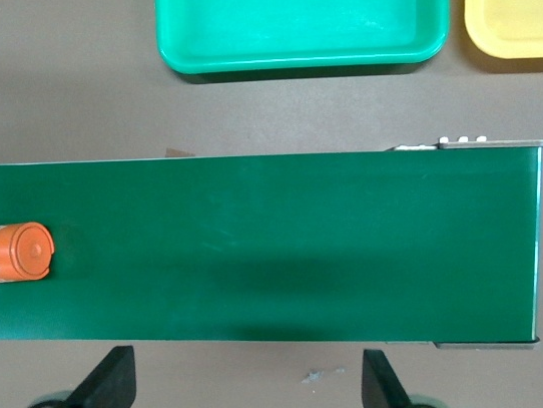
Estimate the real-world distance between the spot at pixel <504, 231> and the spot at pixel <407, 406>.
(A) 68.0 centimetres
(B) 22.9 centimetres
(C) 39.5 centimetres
(B) 22.9 centimetres

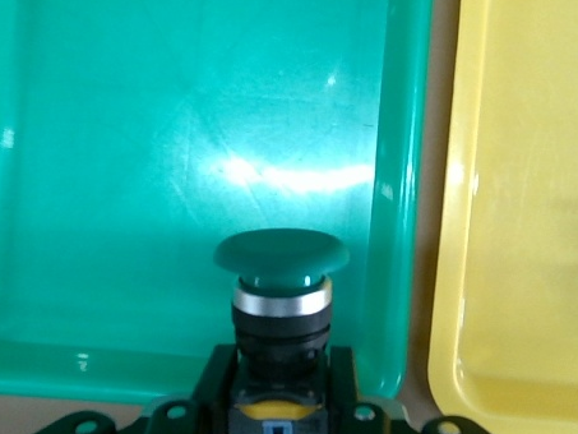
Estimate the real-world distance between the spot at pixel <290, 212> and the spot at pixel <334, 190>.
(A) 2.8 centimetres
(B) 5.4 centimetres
(A) 2.8 centimetres

